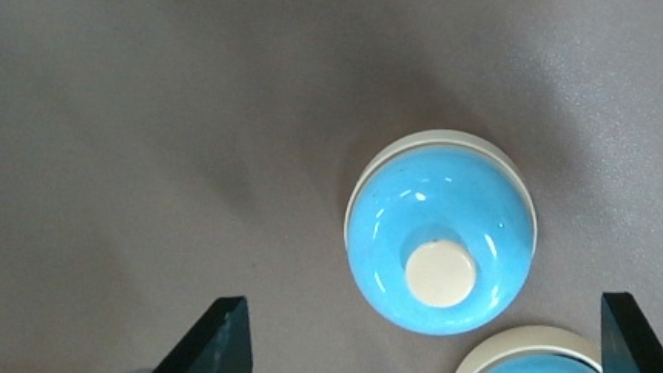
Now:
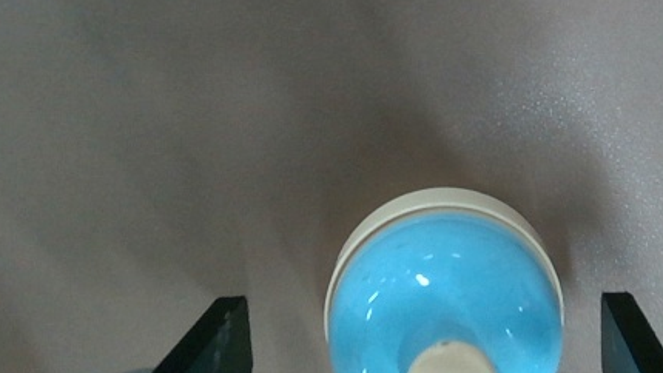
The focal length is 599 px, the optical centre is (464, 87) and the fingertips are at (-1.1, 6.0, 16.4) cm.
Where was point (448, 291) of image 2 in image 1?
[440, 204]
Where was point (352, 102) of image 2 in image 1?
[365, 60]
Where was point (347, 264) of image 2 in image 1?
[362, 186]
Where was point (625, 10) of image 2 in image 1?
out of view
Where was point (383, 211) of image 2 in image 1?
[391, 147]
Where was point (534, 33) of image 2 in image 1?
[515, 3]
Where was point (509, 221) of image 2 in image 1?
[492, 155]
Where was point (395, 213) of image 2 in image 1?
[400, 147]
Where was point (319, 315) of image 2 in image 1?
[340, 229]
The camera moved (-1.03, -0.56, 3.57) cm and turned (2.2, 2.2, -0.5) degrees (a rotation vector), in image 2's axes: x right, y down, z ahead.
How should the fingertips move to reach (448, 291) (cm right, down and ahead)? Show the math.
In image 1: (440, 204)
Lens distortion: small
Corrected for the turn = (440, 204) rotated by (-2.2, -2.2, 0.5) degrees = (415, 228)
Disparity in y = 228 - 291 = -63 px
Pixels from centre = 228 - 87 = 141 px
Depth = (focal length * move down - pixels from centre * move ahead) / disparity = (599 * (-0.56) - 141 * 3.57) / (-63) = (-335.44 - 503.37) / (-63) = -838.81 / (-63) = 13.3 cm
Right of the camera = (x - centre x) * depth / focal length = (448 - 464) * 13.3 / 599 = -0.4 cm
Down from the camera = (y - centre y) * depth / focal length = (291 - 87) * 13.3 / 599 = 4.5 cm
Offset = (right, down, depth) - fingertips = (-0.4, 4.5, 13.3) - (-1.1, 6.0, 16.4) = (0.7, -1.5, -3.1) cm
Between the fingers? maybe
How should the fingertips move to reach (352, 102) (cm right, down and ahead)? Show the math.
In image 1: (365, 60)
Lens distortion: small
Corrected for the turn = (365, 60) rotated by (-2.2, -2.2, 0.5) degrees = (341, 82)
Disparity in y = 82 - 102 = -20 px
Pixels from centre = 82 - 87 = -5 px
Depth = (focal length * move down - pixels from centre * move ahead) / disparity = (599 * (-0.56) - (-5) * 3.57) / (-20) = (-335.44 - (-17.85)) / (-20) = -317.59 / (-20) = 15.9 cm
Right of the camera = (x - centre x) * depth / focal length = (352 - 464) * 15.9 / 599 = -3.0 cm
Down from the camera = (y - centre y) * depth / focal length = (102 - 87) * 15.9 / 599 = 0.4 cm
Offset = (right, down, depth) - fingertips = (-3.0, 0.4, 15.9) - (-1.1, 6.0, 16.4) = (-1.9, -5.6, -0.5) cm
Between the fingers? no
